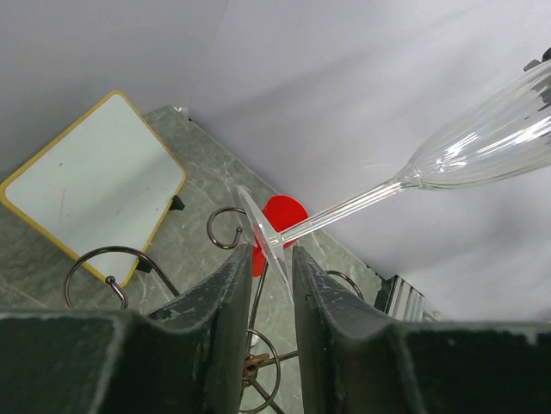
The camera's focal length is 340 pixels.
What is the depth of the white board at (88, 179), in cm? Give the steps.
Physical size ≈ 21.0 cm
Edge pixels: (55, 139), (145, 248)
Size in pixels = sqrt((145 - 55)^2 + (248 - 139)^2) = 141 px
Depth = focal length * physical size / size in pixels = 340 * 21.0 / 141 = 50.6 cm
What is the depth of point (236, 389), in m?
0.11
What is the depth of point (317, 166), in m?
0.82
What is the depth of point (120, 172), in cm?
56.3
